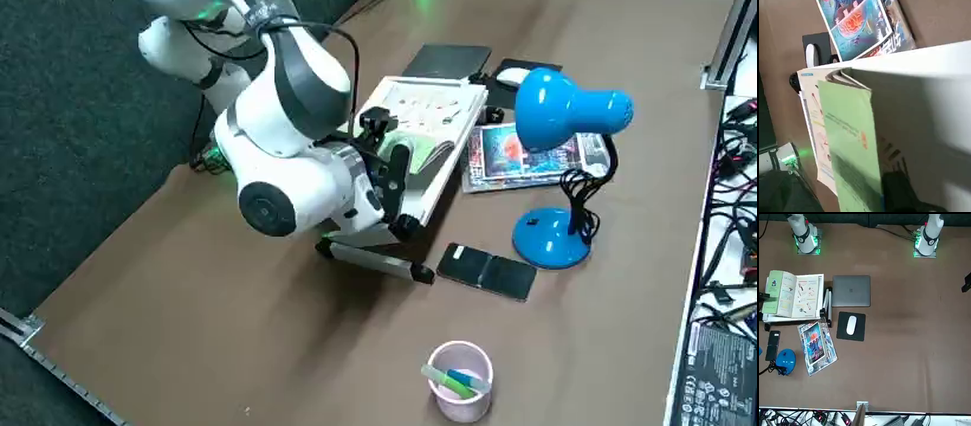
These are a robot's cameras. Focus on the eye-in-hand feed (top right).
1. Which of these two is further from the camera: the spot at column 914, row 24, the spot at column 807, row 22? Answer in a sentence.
My answer is the spot at column 807, row 22.
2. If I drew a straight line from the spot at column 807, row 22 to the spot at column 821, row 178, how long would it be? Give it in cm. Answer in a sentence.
I'd say 47.1 centimetres.
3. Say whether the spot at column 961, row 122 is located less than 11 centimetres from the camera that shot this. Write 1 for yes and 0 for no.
0
